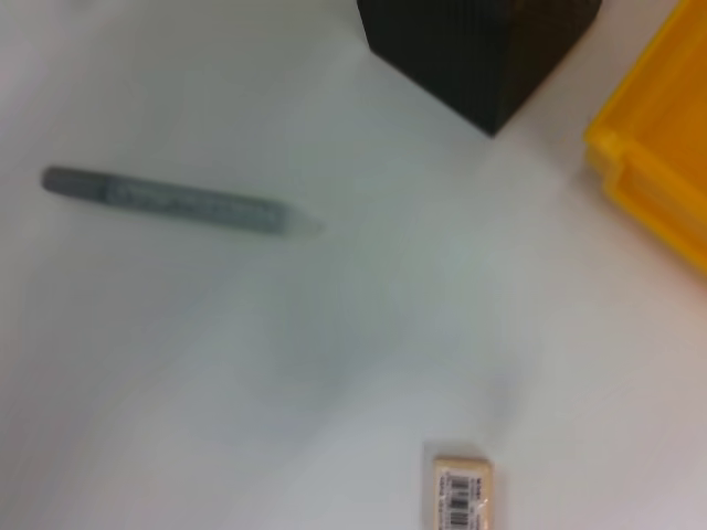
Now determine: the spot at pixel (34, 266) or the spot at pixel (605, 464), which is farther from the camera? The spot at pixel (34, 266).
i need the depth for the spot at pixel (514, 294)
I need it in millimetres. 276mm.
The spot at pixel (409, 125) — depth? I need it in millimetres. 295mm.
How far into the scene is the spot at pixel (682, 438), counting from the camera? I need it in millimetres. 257mm.
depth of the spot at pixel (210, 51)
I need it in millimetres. 318mm.
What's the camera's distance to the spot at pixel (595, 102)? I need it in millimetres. 284mm.
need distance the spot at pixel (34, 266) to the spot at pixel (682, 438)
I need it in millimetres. 286mm.
